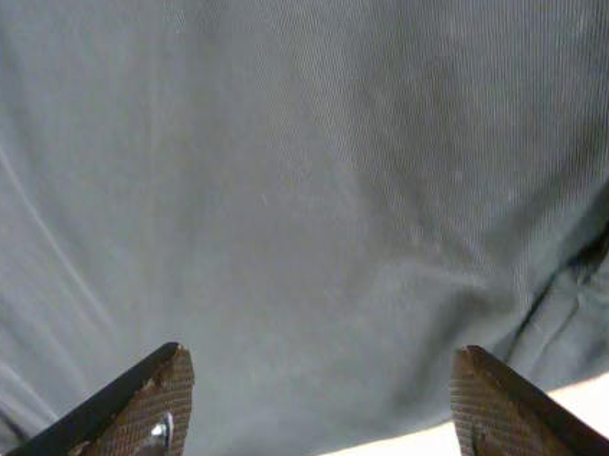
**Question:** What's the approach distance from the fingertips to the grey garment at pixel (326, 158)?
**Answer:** 8.9 centimeters

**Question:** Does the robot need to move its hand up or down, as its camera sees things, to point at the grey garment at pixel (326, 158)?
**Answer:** up

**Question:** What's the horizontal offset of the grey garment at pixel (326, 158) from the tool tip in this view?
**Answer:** right: 0.2 centimeters

